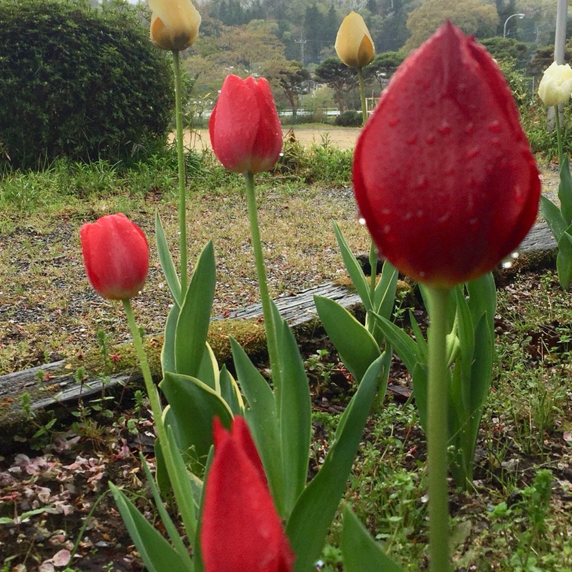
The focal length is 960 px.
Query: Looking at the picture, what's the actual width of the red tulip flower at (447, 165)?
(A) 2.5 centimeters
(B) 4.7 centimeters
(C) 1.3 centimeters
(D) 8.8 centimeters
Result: (B)
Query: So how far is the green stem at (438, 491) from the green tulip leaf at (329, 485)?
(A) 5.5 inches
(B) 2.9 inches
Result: (A)
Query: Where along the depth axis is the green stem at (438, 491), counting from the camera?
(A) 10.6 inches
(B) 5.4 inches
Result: (A)
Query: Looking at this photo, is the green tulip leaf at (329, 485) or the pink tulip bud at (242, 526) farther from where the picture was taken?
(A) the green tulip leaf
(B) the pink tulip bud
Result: (A)
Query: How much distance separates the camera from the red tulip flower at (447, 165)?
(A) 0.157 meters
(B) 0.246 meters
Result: (B)
